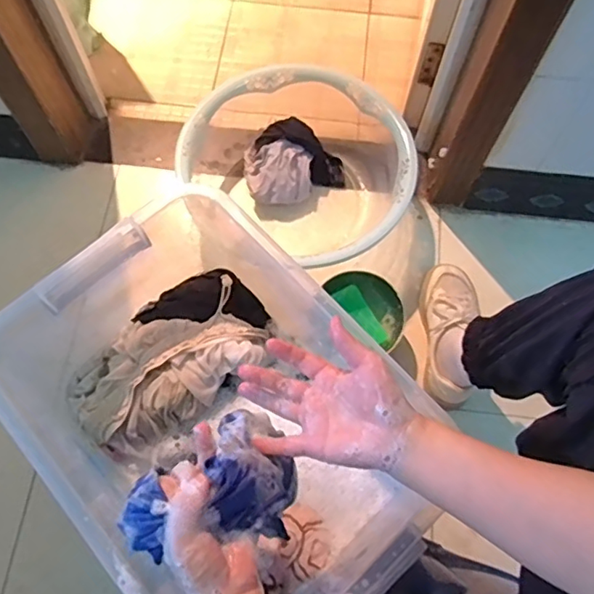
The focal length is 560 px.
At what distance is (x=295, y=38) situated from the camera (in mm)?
1187

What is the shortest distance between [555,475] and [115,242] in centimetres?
52.3

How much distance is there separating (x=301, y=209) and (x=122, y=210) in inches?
12.54

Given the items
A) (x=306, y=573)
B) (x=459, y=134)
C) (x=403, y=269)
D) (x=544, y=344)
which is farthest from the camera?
(x=403, y=269)

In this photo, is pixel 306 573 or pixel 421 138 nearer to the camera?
pixel 306 573

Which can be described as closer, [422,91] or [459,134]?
[459,134]

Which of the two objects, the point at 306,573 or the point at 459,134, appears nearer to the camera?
the point at 306,573

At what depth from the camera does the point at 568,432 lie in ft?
1.642

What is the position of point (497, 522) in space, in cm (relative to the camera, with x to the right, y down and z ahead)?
(14.9, 16.8, 41.7)

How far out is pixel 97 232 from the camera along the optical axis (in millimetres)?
1014

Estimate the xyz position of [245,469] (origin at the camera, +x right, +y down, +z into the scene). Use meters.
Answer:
(-0.043, 0.142, 0.463)

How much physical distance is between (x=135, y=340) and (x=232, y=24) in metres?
0.785

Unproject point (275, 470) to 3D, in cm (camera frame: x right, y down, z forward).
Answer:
(-1.9, 15.6, 50.4)

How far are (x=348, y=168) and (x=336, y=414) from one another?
0.649 metres

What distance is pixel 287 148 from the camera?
3.140 feet

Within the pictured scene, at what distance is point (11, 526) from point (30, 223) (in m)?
0.508

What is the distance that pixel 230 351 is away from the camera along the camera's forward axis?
743 millimetres

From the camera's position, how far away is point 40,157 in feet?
3.302

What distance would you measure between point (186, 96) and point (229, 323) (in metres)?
0.594

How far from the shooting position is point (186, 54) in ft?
3.845

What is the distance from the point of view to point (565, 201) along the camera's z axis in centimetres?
97.6

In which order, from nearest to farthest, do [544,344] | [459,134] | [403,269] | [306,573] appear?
[544,344] → [306,573] → [459,134] → [403,269]

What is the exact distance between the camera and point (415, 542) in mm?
553
